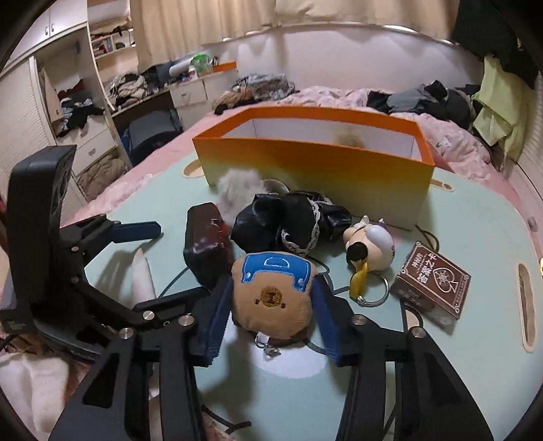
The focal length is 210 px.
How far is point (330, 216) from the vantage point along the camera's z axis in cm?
14.7

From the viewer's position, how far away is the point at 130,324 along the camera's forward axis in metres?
0.085

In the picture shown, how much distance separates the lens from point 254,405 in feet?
0.277

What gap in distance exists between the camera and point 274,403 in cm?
8.5

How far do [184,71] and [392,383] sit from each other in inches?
78.99

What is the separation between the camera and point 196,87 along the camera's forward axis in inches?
46.15

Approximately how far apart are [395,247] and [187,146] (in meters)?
0.979

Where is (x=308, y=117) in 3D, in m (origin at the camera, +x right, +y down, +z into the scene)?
(0.053, -0.150, 0.254)

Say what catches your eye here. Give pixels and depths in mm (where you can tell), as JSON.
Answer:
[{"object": "white-headed figurine", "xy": [369, 244], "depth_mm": 120}, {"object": "pale green table", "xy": [457, 217]}, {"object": "brown plush toy", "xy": [271, 299], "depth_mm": 104}, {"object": "brown card box", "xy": [431, 285], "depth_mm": 98}, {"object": "orange box", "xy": [315, 169], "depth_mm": 166}]

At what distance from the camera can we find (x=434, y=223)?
157 millimetres

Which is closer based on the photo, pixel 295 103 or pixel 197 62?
pixel 295 103

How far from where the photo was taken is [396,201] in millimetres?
145

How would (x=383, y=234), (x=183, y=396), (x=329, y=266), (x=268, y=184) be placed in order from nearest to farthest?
1. (x=183, y=396)
2. (x=383, y=234)
3. (x=329, y=266)
4. (x=268, y=184)

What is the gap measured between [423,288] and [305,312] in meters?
0.076

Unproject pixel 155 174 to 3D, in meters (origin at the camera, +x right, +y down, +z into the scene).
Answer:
(-0.446, -0.207, 0.707)

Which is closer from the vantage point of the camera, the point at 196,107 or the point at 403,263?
the point at 403,263

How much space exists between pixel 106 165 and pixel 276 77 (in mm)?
1617

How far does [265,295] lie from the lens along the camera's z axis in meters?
0.104
